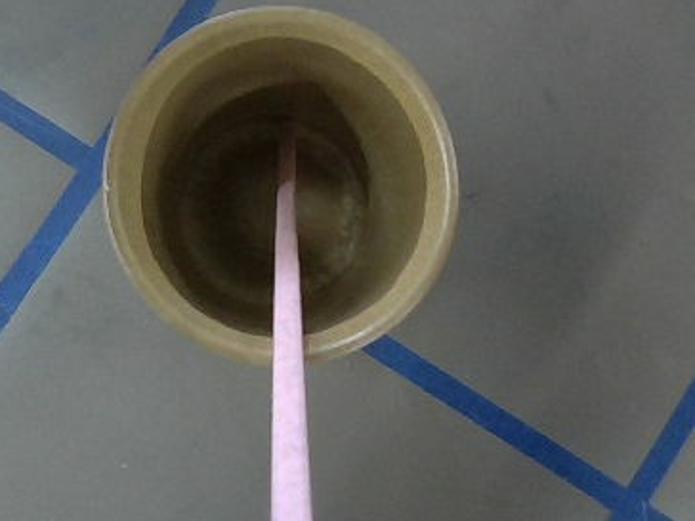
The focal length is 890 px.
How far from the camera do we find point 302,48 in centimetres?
21.5

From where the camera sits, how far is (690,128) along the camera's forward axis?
34.4 cm

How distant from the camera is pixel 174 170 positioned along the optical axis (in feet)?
0.898

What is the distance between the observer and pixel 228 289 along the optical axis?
1.021ft

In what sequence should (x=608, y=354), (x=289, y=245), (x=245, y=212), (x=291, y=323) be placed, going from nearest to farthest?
(x=291, y=323) < (x=289, y=245) < (x=245, y=212) < (x=608, y=354)

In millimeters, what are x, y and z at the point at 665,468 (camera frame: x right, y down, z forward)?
(119, 78, 343)

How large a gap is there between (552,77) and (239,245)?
0.440ft

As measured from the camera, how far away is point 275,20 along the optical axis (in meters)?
0.203

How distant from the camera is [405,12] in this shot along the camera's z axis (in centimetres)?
33.3

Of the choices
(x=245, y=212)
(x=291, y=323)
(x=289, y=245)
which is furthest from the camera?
(x=245, y=212)

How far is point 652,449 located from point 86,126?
243 millimetres

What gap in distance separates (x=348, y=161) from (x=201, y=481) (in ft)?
0.422

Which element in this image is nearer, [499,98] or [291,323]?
[291,323]

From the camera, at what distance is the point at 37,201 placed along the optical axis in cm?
31.9

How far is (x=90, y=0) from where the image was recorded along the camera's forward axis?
1.053ft

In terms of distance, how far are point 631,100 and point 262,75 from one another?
16.5 cm

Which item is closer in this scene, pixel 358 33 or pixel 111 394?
pixel 358 33

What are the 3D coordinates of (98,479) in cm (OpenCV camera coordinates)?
(-9.1, 8.0, 32.1)

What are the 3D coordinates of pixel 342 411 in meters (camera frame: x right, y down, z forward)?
(-0.002, 0.056, 0.330)

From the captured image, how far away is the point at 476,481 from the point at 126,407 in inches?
5.20

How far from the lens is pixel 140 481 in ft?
1.059

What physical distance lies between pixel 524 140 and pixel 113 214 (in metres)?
0.185

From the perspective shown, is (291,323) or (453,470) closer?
(291,323)
